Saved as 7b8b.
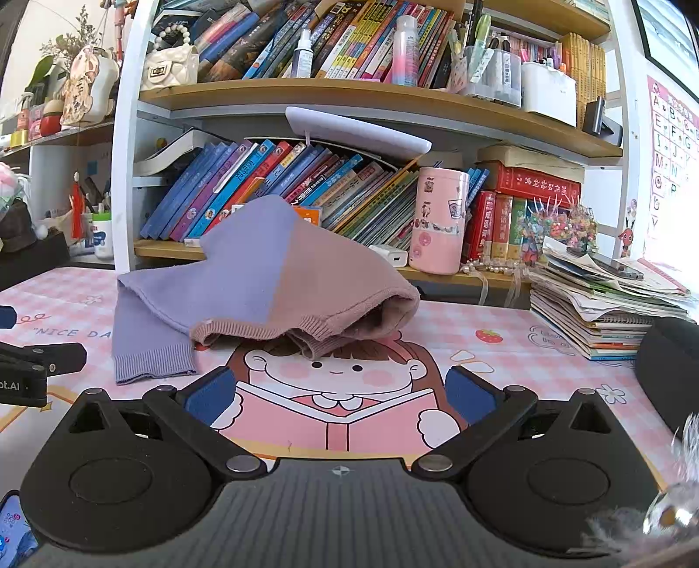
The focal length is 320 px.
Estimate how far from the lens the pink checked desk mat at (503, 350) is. ~34.4 cm.
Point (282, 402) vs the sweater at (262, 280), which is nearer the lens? Point (282, 402).
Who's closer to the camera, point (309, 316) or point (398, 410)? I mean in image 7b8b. Point (398, 410).
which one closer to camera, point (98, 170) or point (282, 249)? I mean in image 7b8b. Point (282, 249).
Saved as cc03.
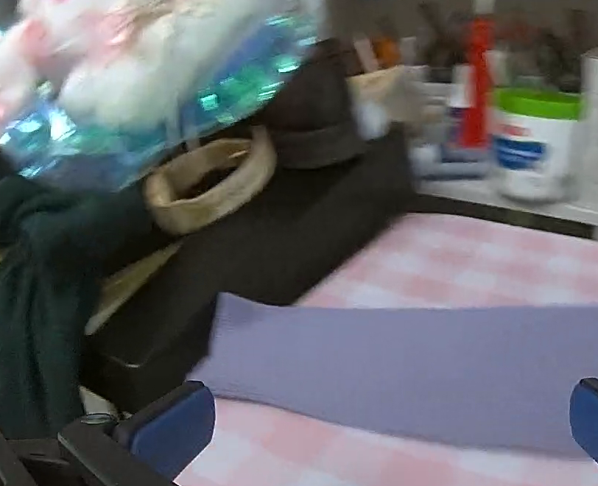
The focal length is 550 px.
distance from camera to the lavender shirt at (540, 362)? ~26.1 cm.
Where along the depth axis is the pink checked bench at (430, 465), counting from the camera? ~20.6 cm.
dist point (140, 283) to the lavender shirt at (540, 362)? ~23.3 cm.
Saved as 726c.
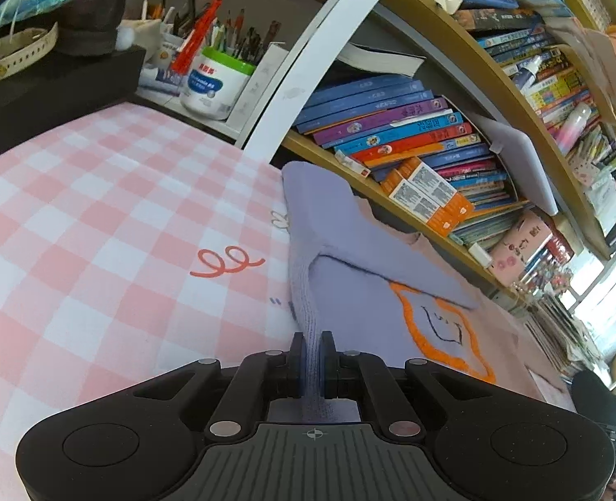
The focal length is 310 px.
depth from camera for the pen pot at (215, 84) ~38.1 cm.
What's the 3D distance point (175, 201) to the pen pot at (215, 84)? ~26.2 cm.
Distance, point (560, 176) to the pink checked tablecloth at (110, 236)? ~75.8 cm.
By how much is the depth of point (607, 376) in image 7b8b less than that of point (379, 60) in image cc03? 38.0 cm.
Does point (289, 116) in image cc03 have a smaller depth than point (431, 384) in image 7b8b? No.
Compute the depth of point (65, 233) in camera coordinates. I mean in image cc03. ~27.5 cm.
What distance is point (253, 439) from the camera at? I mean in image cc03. ~22.5 cm.
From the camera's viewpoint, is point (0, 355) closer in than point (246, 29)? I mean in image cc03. Yes.
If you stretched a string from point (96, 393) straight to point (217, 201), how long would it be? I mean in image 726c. ~18.8 cm.
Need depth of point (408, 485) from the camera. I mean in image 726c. ~4.0 cm.
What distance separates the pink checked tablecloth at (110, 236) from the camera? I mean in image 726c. ~15.2 cm.
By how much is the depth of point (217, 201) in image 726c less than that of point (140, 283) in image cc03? 7.5 cm.
